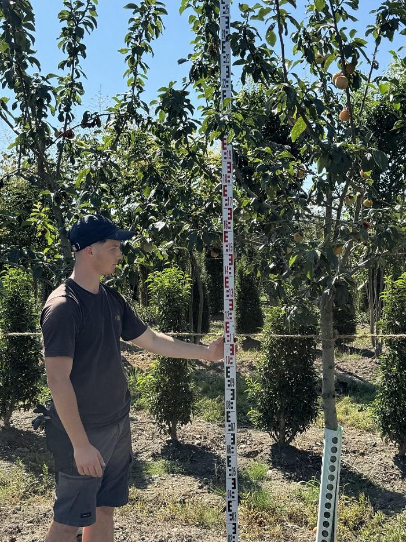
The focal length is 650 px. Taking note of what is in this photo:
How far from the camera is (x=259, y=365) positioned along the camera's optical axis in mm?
6454

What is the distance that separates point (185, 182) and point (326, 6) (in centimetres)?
124

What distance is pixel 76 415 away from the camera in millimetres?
2547

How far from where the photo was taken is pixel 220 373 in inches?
385

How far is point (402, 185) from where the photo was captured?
532 centimetres

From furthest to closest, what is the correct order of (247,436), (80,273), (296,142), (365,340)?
(365,340) > (247,436) > (296,142) > (80,273)

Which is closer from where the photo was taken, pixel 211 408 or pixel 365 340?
pixel 211 408

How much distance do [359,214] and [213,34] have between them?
1.28m

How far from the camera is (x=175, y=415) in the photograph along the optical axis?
20.9 feet

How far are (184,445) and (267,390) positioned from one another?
0.96 meters

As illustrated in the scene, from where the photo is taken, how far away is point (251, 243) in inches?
145

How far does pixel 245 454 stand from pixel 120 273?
293cm

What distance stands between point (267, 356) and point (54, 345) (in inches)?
162

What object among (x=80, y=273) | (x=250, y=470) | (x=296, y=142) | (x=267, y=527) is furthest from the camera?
(x=250, y=470)

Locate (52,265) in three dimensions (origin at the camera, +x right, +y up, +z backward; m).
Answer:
(-0.96, 0.04, -4.21)

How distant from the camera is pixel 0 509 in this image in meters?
4.45

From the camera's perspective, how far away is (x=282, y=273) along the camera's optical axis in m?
3.38

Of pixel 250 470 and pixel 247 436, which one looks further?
pixel 247 436

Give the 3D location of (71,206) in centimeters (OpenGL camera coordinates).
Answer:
(-85, 42, -425)

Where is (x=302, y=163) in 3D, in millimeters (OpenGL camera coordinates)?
(512, 554, -3303)

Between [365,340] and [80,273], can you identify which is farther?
[365,340]

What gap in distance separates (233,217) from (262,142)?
40 centimetres

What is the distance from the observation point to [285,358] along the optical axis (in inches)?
251
